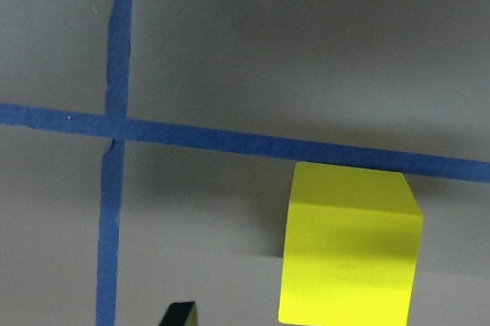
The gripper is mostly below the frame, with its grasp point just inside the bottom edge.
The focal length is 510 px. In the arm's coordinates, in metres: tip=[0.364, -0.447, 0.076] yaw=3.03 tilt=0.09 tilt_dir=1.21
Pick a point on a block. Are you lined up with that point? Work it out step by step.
Block: at (355, 218)
Going straight down, the gripper lands at: (346, 268)
Gap right in the picture ≈ 0.003 m
Gap up in the picture ≈ 0.018 m
Picture right, in the arm's axes = (cos(yaw), sin(yaw)) = (cos(3.03), sin(3.03)) = (-0.994, 0.111)
Picture up, in the arm's axes = (-sin(yaw), cos(yaw)) = (-0.111, -0.994)
Move = gap right × picture right + gap up × picture up = 0.003 × (-0.994, 0.111) + 0.018 × (-0.111, -0.994) = (-0.005, -0.018) m
New position = tip + move = (0.364, -0.447) + (-0.005, -0.018) = (0.359, -0.465) m
Distance to move = √((-0.005)² + (-0.018)²) = 0.019 m
Lined up (within 0.02 m)? 0.019 < 0.02, so yes
